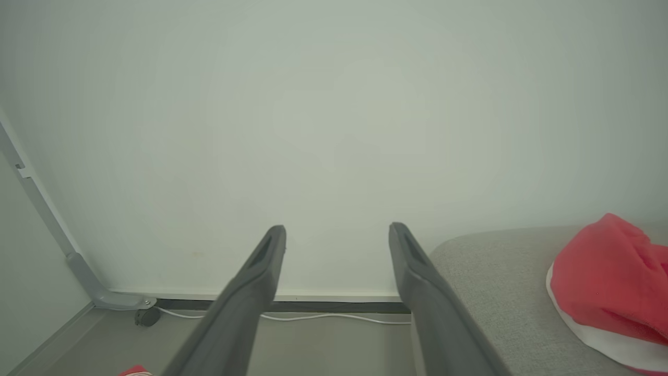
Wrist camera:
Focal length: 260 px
**What is the true 3D distance from the seat near (496, 271) to the spot at pixel (250, 176), in cm?**
around 50.6 cm

**Guess how far the seat near (496, 271) is from the lens. (Unit: cm)**
around 33.8 cm

**Does the spot at pixel (250, 176) appear deeper in the image than the spot at pixel (67, 312)? Write 1 for yes and 0 for no.**
0

**Camera-to-spot at pixel (194, 189) range, in cm?**
around 62.8 cm

**Q: distance between the spot at pixel (163, 34) and the spot at pixel (326, 292), in cm?**
around 69.7 cm

**Would you say the spot at pixel (310, 269) lies more than 30 cm from where the camera is? Write 1 for yes and 0 for no.**
1

**Tell me: the spot at pixel (163, 34) or the spot at pixel (326, 292), which is nearer the camera?**
the spot at pixel (163, 34)

**Between the spot at pixel (310, 269) and the spot at pixel (194, 189), how far is it, in cm?**
around 35.8 cm

